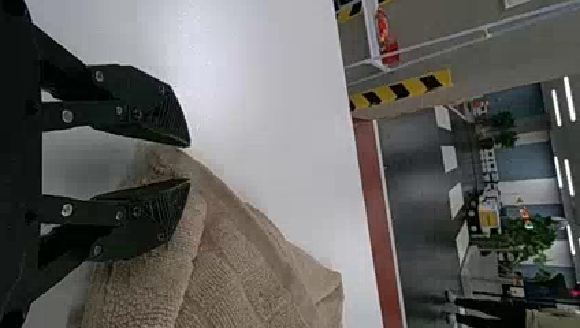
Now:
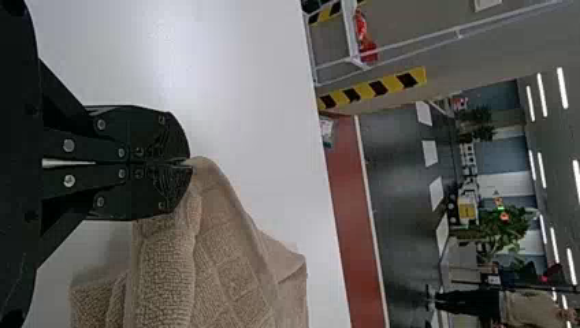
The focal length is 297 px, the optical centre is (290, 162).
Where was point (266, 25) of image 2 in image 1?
[297, 13]
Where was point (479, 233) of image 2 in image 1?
[501, 242]
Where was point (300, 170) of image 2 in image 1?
[333, 175]
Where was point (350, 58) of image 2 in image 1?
[371, 59]
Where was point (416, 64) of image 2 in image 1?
[440, 66]
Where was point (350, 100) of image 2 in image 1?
[370, 103]
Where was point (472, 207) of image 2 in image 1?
[494, 214]
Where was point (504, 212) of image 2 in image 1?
[528, 221]
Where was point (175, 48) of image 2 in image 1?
[200, 33]
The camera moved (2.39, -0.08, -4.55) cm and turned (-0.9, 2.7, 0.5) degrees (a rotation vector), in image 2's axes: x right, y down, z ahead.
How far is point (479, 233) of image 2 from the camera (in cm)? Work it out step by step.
Same point in image 1: (501, 242)
Lens distortion: small
With the camera's turn undone = (501, 242) rotated by (0.9, -2.7, -0.5) degrees = (480, 233)
Disparity in x = 480 − 479 = 1 px, too small to triangulate
Depth ≈ 727.5 cm
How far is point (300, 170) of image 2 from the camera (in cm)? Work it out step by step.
Same point in image 1: (333, 175)
Lens distortion: small
With the camera's turn undone = (333, 175) rotated by (0.9, -2.7, -0.5) degrees = (319, 170)
Disparity in x = 319 − 300 = 19 px
Pixels from centre = 319 − 290 = 29 px
Depth = (focal length × move right − pixels from centre × move ahead) ÷ disparity = (297 × 2.39 − 29 × (-4.55)) ÷ 19 = (709.83 − (-131.95)) ÷ 19 = 841.78 ÷ 19 = 44.3 cm
